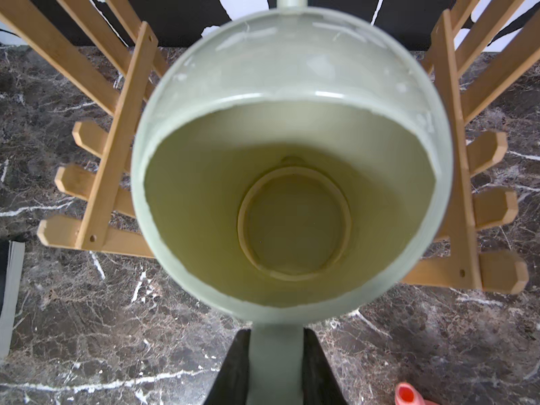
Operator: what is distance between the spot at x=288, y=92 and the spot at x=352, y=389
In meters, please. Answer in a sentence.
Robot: From the spot at x=288, y=92 to the spot at x=352, y=389 it is 0.307 meters.
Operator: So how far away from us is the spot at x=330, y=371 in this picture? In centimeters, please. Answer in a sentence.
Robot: The estimated depth of the spot at x=330, y=371 from the camera is 6.8 centimeters.
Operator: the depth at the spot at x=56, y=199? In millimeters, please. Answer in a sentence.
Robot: The spot at x=56, y=199 appears at a camera distance of 364 millimeters.
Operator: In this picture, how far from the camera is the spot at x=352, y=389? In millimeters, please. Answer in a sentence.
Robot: The distance between the lens and the spot at x=352, y=389 is 252 millimeters.
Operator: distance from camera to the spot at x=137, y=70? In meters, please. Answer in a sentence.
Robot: The distance from the camera to the spot at x=137, y=70 is 0.220 meters.
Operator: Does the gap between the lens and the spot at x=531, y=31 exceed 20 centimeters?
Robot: Nope.
